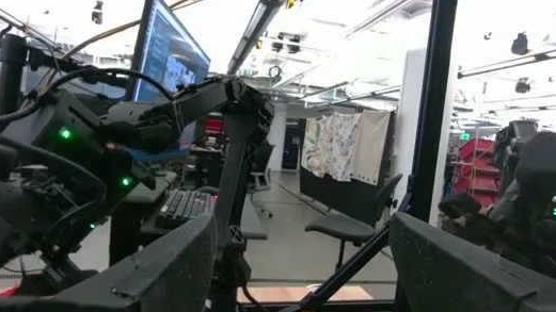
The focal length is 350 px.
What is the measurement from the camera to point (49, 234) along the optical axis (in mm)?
318

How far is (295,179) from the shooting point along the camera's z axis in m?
5.734

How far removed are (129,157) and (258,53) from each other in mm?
4940

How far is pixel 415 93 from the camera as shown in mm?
3755

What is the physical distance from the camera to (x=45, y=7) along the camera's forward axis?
4.165 m

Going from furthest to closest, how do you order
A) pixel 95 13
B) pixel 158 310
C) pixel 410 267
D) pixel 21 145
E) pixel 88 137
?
pixel 95 13 > pixel 88 137 > pixel 21 145 > pixel 410 267 > pixel 158 310

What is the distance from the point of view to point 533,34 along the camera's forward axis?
3.893 m

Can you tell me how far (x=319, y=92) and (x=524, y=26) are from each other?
2.541m

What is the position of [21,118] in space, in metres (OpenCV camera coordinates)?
(-0.248, -0.036, 0.329)

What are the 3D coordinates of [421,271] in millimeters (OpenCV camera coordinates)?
(36, 29, 87)

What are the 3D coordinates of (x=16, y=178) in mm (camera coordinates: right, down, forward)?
(-733, 63, 946)

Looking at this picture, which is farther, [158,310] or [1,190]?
[1,190]

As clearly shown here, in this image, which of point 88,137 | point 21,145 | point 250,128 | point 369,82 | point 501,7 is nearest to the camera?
point 21,145

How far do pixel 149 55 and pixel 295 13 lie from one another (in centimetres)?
398.9

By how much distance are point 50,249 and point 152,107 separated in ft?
0.598

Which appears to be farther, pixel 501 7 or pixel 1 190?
pixel 501 7

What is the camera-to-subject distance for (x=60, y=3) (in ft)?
13.639

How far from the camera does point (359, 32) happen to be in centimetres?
440.1

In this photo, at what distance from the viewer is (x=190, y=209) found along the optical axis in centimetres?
104.7

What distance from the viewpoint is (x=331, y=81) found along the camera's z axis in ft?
16.845

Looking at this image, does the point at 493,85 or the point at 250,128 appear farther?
the point at 493,85

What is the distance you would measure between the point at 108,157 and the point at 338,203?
175.25 inches

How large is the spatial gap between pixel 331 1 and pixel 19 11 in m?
3.765
